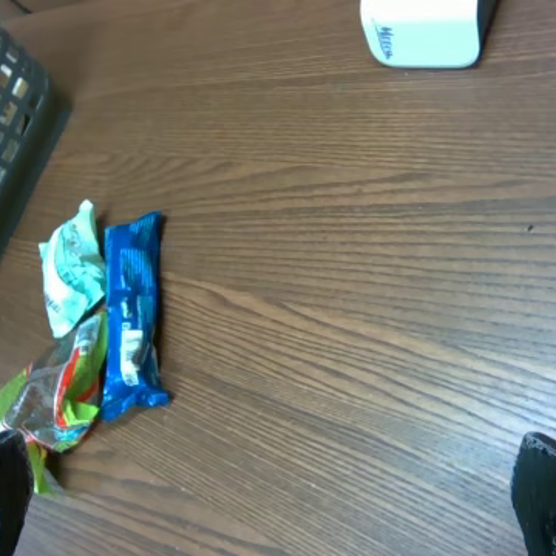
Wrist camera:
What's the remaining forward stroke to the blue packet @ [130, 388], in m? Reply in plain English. The forward distance from the fingertips along the gripper's pointing direction to the blue packet @ [130, 388] is 0.259m.
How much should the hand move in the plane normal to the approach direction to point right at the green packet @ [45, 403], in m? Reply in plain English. The sideways and vertical offset from the gripper's axis to the green packet @ [45, 403] is 0.189m to the left and 0.201m down.
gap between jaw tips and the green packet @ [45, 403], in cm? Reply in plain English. From the fingertips, the distance to the green packet @ [45, 403] comes to 38.1cm.
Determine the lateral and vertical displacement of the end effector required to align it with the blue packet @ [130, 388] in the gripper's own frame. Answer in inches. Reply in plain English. The in-plane displacement from the gripper axis to the blue packet @ [130, 388] amounts to 4.5in to the left and 7.1in down.
